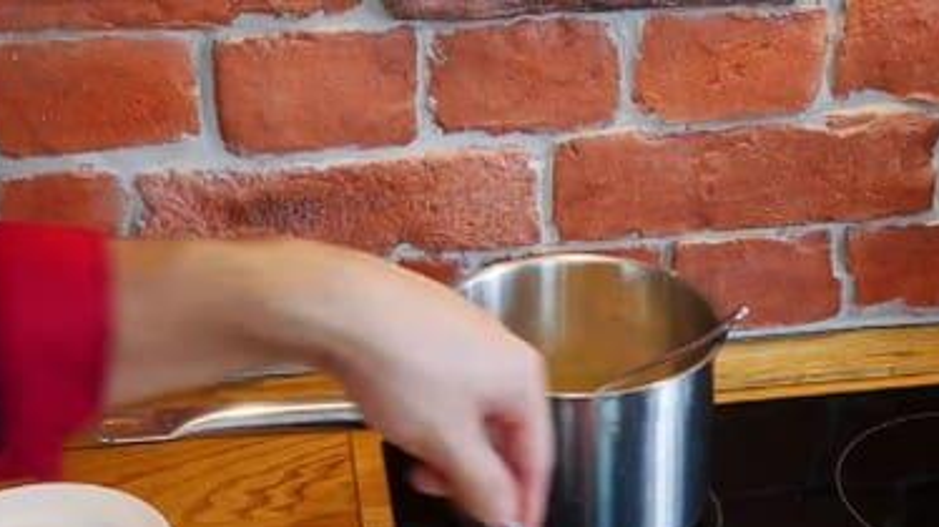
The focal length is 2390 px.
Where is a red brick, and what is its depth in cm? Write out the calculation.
Pixel: (362, 202)
Edge pixels: (146, 207), (533, 202)
Size in the image = √((533 - 146)² + (207 - 202)²) = 387 px
Actual size ≈ 22.6 cm
Distance from the camera = focal length × actual size / size in the image = 2390 × 22.6 / 387 = 139.6 cm
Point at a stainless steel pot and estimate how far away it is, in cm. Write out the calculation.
Pixel: (596, 422)
Edge pixels: (104, 422), (711, 397)
Size in the image = √((711 - 104)² + (422 - 397)²) = 608 px
Actual size ≈ 32.9 cm
Distance from the camera = focal length × actual size / size in the image = 2390 × 32.9 / 608 = 129.3 cm
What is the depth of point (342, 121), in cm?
136.4
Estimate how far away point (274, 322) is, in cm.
89.9
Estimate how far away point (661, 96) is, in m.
1.39
